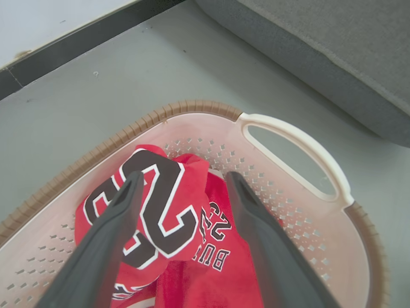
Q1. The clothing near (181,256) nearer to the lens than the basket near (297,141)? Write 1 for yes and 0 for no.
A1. 1

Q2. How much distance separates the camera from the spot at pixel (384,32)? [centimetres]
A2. 24.1 cm

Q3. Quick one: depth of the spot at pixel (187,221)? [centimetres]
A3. 14.8 cm

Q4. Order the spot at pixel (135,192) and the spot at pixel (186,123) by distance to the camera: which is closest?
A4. the spot at pixel (135,192)

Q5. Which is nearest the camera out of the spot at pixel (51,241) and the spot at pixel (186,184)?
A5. the spot at pixel (186,184)

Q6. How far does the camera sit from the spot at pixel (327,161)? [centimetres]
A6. 16.6 cm

